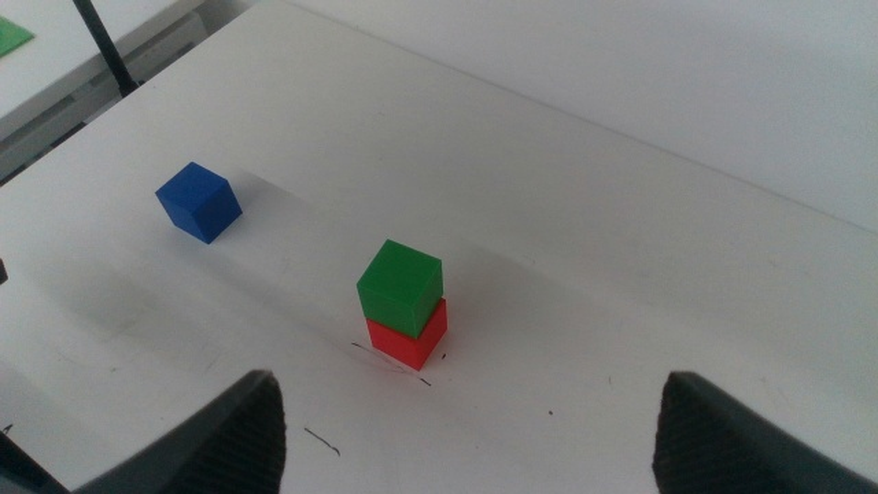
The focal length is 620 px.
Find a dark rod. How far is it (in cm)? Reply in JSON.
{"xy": [92, 22], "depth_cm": 76.8}
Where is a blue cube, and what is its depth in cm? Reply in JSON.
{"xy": [196, 196], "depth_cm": 60.2}
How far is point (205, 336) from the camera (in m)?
0.569
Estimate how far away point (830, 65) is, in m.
0.531
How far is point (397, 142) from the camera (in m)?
0.711
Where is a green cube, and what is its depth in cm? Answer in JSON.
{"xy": [401, 281], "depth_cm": 47.2}
